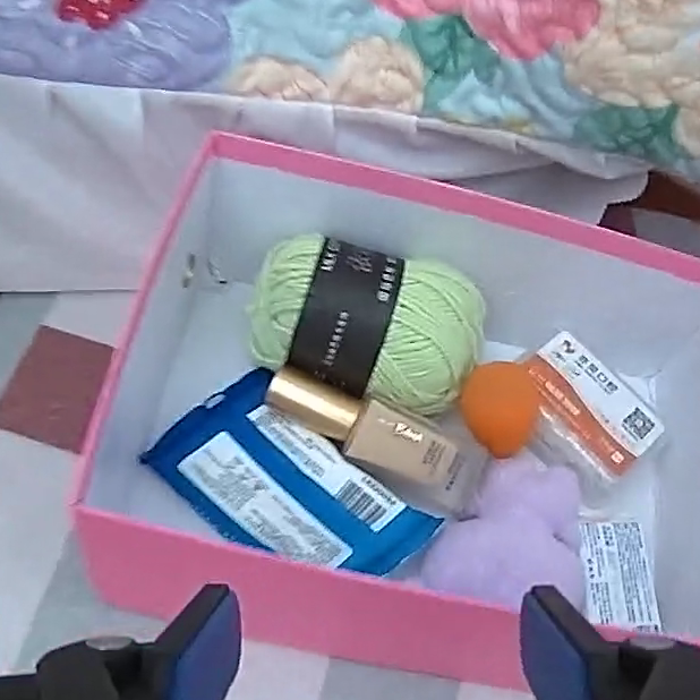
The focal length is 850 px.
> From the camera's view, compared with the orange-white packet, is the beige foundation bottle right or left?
left
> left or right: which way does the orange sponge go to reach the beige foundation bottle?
left
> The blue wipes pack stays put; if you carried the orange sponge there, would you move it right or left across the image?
left
